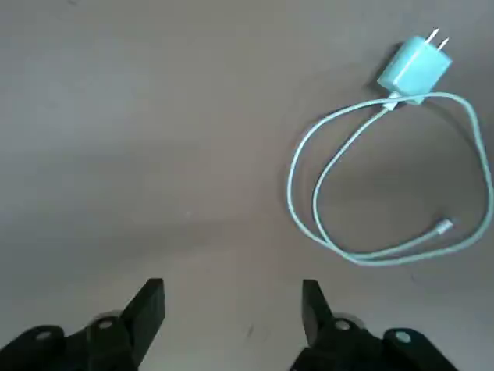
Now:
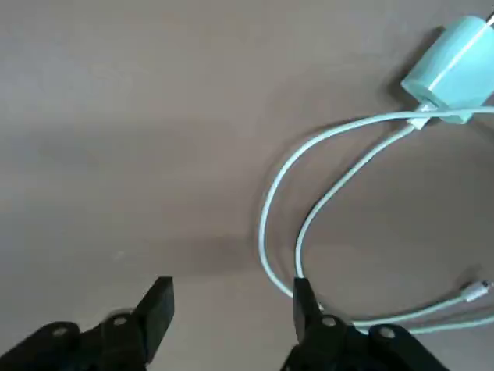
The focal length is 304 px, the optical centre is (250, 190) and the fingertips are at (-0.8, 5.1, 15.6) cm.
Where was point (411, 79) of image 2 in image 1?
[383, 78]
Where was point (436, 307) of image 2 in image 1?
[419, 239]
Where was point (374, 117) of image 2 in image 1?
[360, 104]
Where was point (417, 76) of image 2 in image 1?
[386, 76]
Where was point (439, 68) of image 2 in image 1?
[399, 70]
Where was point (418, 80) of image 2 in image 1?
[387, 78]
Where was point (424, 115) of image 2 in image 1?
[394, 100]
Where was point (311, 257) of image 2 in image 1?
[325, 207]
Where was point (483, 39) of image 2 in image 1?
[425, 50]
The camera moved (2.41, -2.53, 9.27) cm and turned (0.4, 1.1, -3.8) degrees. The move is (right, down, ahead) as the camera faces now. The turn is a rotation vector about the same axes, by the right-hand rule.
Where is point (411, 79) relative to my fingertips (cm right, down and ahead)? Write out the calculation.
Match in image 1: (383, 78)
Lens distortion: small
Corrected for the turn = (383, 78) rotated by (-0.4, -1.1, 3.8) degrees = (383, 90)
Disparity in x = 383 - 411 = -28 px
Pixels from centre = 383 - 250 = 133 px
Depth = (focal length × move right - pixels from centre × move ahead) / disparity = (304 × 2.41 - 133 × 9.27) / (-28) = (732.64 - 1232.91) / (-28) = -500.27 / (-28) = 17.9 cm
Right of the camera ≈ 9.7 cm
Down from the camera ≈ -6.6 cm
From the fingertips = (right, down, depth) - fingertips = (9.7, -6.6, 17.9) - (-0.8, 5.1, 15.6) = (10.5, -11.7, 2.3) cm
Between the fingers? no
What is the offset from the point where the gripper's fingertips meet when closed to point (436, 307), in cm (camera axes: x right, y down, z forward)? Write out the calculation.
Match in image 1: (419, 239)
Lens distortion: small
Corrected for the turn = (419, 239) rotated by (-0.4, -1.1, 3.8) degrees = (408, 251)
Disparity in y = 251 - 307 = -56 px
Pixels from centre = 251 - 190 = 61 px
Depth = (focal length × move down - pixels from centre × move ahead) / disparity = (304 × (-2.53) - 61 × 9.27) / (-56) = (-769.12 - 565.47) / (-56) = -1334.59 / (-56) = 23.8 cm
Right of the camera ≈ 14.8 cm
Down from the camera ≈ 9.2 cm
From the fingertips = (right, down, depth) - fingertips = (14.8, 9.2, 23.8) - (-0.8, 5.1, 15.6) = (15.6, 4.1, 8.2) cm
Between the fingers? no
